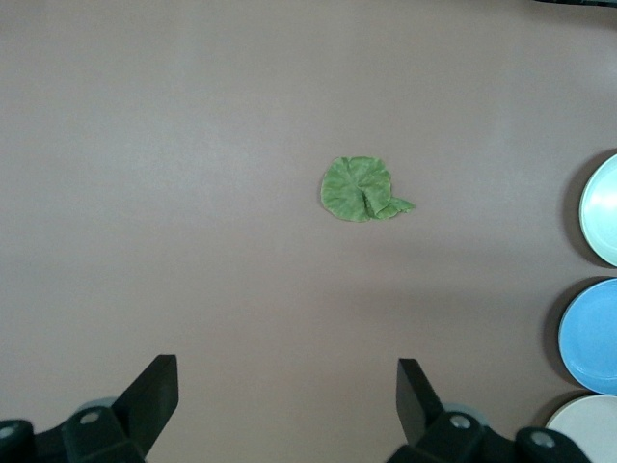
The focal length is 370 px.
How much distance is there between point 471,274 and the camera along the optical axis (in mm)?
621

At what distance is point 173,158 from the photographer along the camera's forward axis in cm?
60.6

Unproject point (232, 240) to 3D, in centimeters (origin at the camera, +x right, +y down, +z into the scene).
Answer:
(-13.0, 0.8, 61.8)

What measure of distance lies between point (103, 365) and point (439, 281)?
1.934ft

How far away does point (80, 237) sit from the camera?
618 millimetres

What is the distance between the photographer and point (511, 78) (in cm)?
59.4

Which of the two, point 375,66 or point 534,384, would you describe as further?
point 534,384

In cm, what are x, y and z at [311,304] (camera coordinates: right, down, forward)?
(0.1, 11.5, 62.7)

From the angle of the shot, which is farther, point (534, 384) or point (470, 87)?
point (534, 384)

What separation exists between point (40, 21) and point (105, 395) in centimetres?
62.3

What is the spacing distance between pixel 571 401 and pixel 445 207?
40.0cm

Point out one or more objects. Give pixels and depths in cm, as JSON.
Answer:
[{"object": "lettuce", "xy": [361, 188], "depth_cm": 60.2}]

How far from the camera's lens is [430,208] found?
2.008 ft

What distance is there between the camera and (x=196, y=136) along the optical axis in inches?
23.74

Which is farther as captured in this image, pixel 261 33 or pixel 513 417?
pixel 513 417

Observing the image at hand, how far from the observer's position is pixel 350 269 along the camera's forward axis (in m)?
0.622

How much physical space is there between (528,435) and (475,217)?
0.561 metres

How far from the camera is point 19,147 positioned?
1.986 ft
